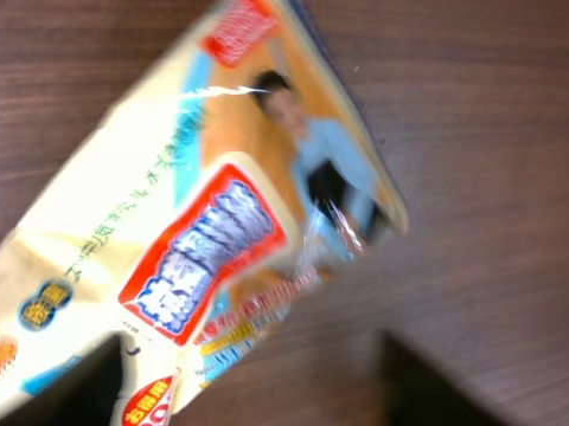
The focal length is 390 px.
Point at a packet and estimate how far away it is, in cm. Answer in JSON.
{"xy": [222, 194], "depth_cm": 15.6}
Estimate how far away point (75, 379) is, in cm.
7.4
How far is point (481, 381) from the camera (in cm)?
31.0
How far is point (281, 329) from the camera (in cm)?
22.8
